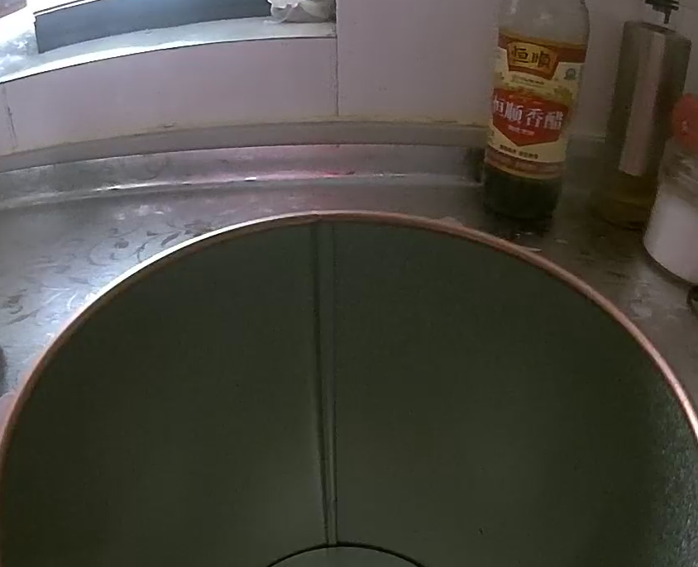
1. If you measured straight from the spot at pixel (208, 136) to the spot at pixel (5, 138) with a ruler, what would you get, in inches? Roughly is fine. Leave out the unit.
8
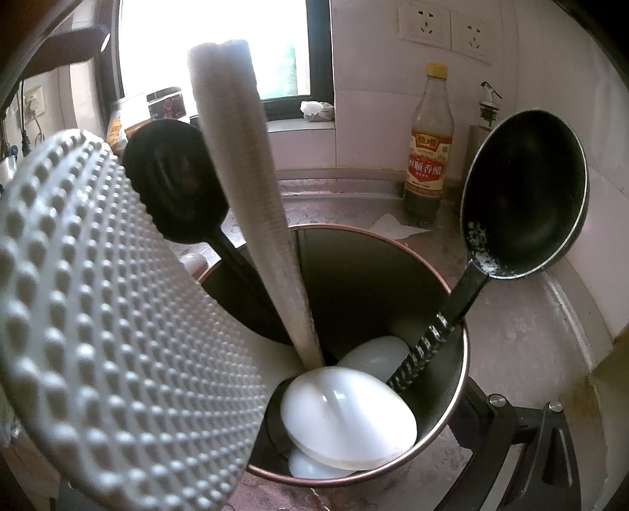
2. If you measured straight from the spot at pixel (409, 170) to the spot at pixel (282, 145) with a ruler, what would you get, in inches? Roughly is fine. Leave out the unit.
8
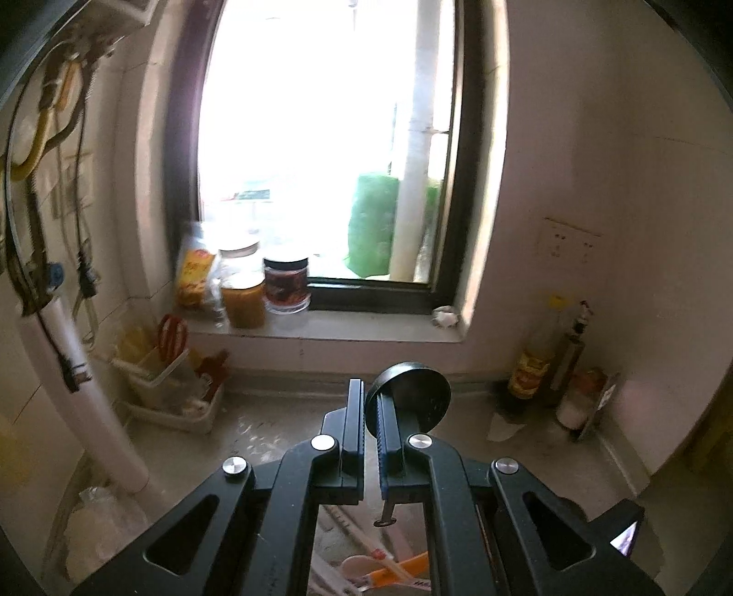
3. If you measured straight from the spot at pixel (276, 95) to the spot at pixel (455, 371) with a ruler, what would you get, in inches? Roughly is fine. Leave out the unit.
27
